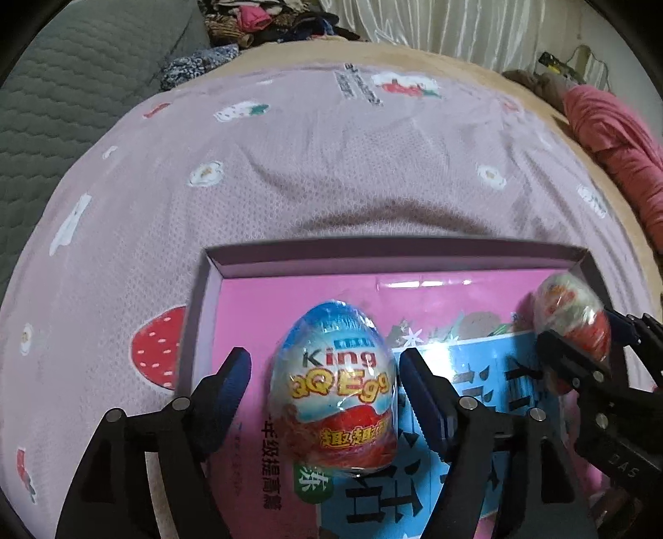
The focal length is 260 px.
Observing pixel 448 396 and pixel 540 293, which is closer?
pixel 448 396

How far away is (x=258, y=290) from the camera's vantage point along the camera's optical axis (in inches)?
5.89

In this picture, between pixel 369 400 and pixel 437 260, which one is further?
pixel 437 260

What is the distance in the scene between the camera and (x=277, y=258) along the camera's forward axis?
0.143 m

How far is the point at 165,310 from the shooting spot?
14.5 cm

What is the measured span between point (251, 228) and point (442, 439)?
0.537 ft

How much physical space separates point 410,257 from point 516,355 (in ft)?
0.321

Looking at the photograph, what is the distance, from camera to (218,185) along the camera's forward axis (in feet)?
0.626

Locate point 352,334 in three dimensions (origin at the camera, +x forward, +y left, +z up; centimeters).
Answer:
(9.4, -0.9, -1.9)

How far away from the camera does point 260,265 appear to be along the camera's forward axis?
0.146 metres

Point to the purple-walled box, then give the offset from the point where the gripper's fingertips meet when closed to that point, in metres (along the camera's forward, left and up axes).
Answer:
[373, 249], offset (0.012, -0.026, 0.054)

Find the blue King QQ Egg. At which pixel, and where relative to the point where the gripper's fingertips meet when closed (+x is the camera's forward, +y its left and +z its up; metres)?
[338, 392], offset (-0.049, -0.004, -0.002)

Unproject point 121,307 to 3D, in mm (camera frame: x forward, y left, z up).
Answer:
(144, 152, -18)

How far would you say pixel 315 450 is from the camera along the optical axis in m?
0.080

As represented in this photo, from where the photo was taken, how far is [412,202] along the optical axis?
17.1 cm

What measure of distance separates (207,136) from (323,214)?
0.196 metres

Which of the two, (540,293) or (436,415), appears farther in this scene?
(540,293)

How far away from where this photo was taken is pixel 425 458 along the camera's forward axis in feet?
0.344

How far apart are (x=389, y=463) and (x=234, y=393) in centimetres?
7.2
